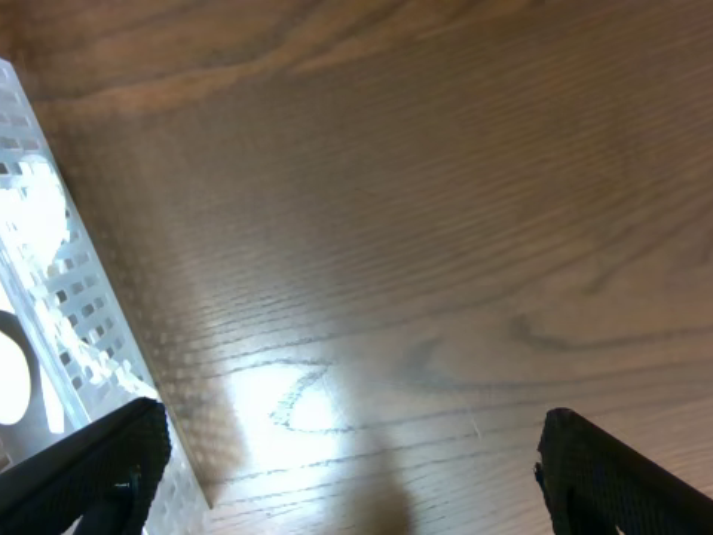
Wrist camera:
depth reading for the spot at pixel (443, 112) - 29cm
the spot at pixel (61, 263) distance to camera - 26cm
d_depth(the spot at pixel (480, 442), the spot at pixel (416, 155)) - 5cm
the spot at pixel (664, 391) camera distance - 33cm
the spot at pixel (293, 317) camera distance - 31cm
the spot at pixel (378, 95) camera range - 28cm
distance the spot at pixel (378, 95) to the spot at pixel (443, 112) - 4cm
